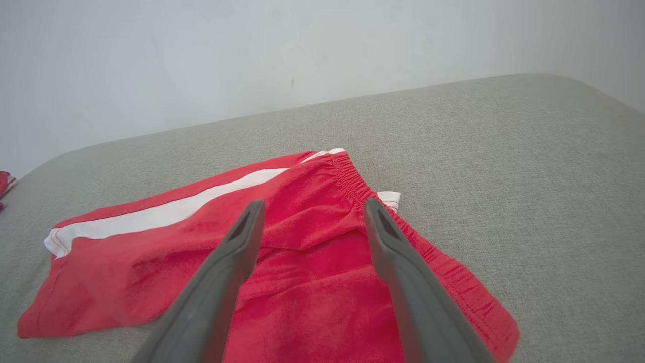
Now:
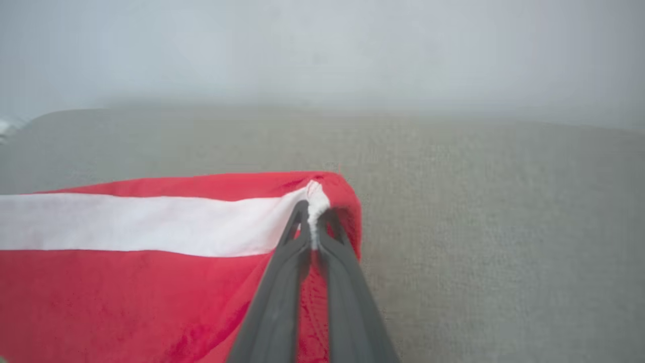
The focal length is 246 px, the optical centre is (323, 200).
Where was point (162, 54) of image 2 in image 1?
[170, 88]
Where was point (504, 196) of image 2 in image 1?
[431, 100]
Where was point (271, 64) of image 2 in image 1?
[256, 83]
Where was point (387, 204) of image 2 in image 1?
[350, 118]
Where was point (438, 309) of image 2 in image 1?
[395, 149]
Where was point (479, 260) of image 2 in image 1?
[419, 125]
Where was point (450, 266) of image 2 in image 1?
[399, 131]
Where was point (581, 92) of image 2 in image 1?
[481, 64]
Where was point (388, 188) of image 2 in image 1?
[349, 112]
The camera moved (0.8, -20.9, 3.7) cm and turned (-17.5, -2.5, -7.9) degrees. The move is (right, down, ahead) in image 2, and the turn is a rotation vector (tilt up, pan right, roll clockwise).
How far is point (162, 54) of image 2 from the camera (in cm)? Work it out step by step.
Same point in image 1: (170, 88)
Lens distortion: small
Corrected for the turn = (170, 88) rotated by (17.5, 2.5, 7.9) degrees = (177, -42)
Disparity in y = -42 − 54 = -96 px
Pixels from centre = -42 − 200 = -242 px
Depth = (focal length × move down − pixels from centre × move ahead) ÷ disparity = (246 × (-20.9) − (-242) × 3.7) ÷ (-96) = (-5141.4 − (-895.4)) ÷ (-96) = -4246 ÷ (-96) = 44.2 cm
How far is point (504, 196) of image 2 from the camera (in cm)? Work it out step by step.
Same point in image 1: (431, 100)
Lens distortion: small
Corrected for the turn = (431, 100) rotated by (17.5, 2.5, 7.9) degrees = (488, 15)
Disparity in y = 15 − 196 = -181 px
Pixels from centre = 15 − 200 = -185 px
Depth = (focal length × move down − pixels from centre × move ahead) ÷ disparity = (246 × (-20.9) − (-185) × 3.7) ÷ (-181) = (-5141.4 − (-684.5)) ÷ (-181) = -4456.9 ÷ (-181) = 24.6 cm
